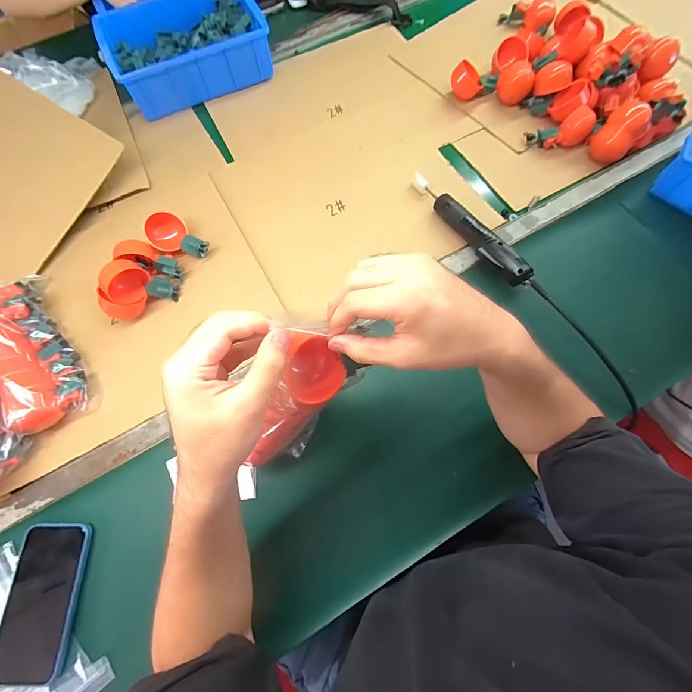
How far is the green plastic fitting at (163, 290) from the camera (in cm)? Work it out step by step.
Edges: (146, 288), (179, 288)
Real span across the view ~ 5.4 cm
Apparent span = 179 - 146 = 33 px
Focal length ~ 330 px
Distance from the camera = focal length * real span / apparent span = 330 * 5.4 / 33 = 54.0 cm
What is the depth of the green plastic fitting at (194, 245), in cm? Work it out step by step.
Edges: (181, 241), (208, 252)
Real span across the view ~ 4.9 cm
Apparent span = sqrt((208 - 181)**2 + (252 - 241)**2) = 29 px
Distance from the camera = focal length * real span / apparent span = 330 * 4.9 / 29 = 55.8 cm
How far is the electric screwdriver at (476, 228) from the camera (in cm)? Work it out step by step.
Edges: (414, 178), (530, 282)
Real span across the view ~ 25.7 cm
Apparent span = sqrt((530 - 414)**2 + (282 - 178)**2) = 156 px
Distance from the camera = focal length * real span / apparent span = 330 * 25.7 / 156 = 54.4 cm
